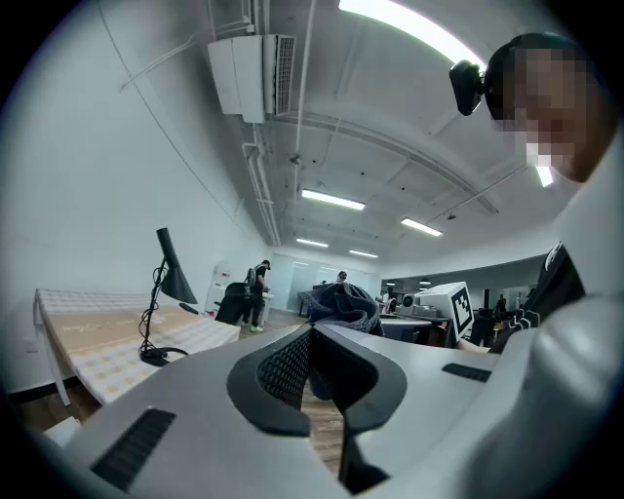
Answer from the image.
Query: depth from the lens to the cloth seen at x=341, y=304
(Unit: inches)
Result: around 5.3 inches
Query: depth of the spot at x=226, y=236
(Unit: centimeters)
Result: around 260.7 centimeters
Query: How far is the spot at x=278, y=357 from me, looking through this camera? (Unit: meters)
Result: around 0.073 meters
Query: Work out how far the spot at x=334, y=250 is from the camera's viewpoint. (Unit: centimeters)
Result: around 593.2 centimeters
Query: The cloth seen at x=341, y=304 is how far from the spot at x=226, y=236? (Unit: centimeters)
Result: around 299.6 centimeters
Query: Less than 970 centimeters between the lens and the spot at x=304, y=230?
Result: yes
